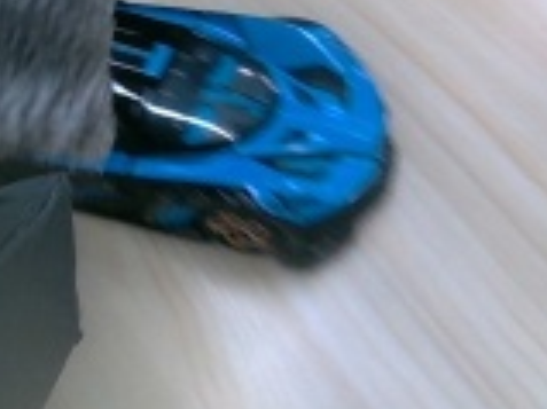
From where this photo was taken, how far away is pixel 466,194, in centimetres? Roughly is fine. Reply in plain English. The depth of pixel 466,194 is 21 centimetres.
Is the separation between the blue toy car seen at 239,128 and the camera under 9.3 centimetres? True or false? false
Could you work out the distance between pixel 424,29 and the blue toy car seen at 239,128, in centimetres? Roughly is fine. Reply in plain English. The distance separating pixel 424,29 and the blue toy car seen at 239,128 is roughly 8 centimetres.
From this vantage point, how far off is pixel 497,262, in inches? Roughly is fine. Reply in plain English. The z-distance from the camera to pixel 497,262 is 8 inches.
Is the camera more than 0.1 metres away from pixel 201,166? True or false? true
